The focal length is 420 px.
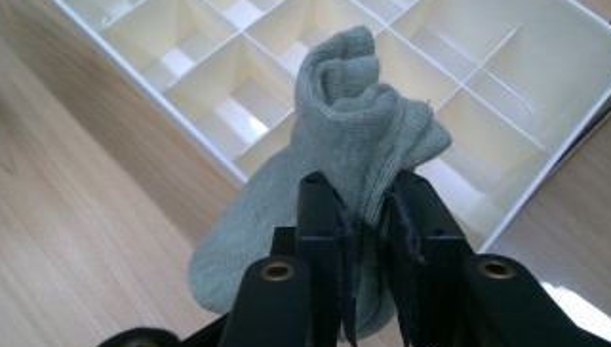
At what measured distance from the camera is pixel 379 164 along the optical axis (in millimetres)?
95

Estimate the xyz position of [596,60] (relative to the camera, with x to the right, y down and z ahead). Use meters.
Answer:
(0.168, -0.065, 0.229)

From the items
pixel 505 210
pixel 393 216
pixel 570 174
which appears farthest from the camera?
pixel 570 174

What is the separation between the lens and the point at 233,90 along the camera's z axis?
0.913 ft

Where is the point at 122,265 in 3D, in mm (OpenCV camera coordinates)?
(-106, 54, 246)

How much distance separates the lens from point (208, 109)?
273mm

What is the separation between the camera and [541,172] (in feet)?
0.604

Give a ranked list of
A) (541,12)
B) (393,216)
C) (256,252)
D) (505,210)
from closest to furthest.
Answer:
(393,216)
(256,252)
(505,210)
(541,12)

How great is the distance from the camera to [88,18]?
282 millimetres

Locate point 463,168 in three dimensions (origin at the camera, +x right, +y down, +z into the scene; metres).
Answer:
(0.103, -0.003, 0.263)

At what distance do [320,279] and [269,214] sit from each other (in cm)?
4.4

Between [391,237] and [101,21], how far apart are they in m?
0.284

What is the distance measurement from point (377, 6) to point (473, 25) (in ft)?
0.235

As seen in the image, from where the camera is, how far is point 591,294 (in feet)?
0.778

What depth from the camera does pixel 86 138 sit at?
0.274m

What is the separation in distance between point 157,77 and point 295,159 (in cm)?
20.7

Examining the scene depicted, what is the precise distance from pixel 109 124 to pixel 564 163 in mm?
301

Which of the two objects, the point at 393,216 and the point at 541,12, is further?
the point at 541,12

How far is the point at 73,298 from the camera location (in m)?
0.240

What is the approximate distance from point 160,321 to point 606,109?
32.2 centimetres

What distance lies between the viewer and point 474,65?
11.31 inches

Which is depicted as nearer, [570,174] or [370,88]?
[370,88]

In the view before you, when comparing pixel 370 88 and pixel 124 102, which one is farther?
pixel 124 102
